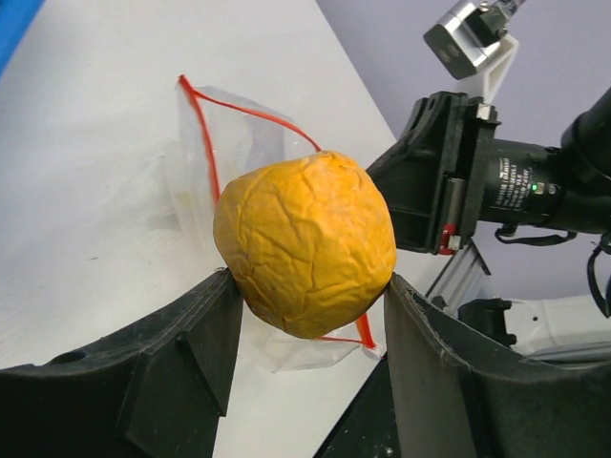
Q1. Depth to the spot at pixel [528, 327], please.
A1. 511 mm.

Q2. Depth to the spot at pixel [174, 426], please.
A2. 85 mm.

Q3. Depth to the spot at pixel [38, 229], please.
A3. 361 mm.

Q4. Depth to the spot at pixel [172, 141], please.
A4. 476 mm.

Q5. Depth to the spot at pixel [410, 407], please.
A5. 95 mm.

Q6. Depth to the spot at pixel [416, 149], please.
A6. 250 mm.

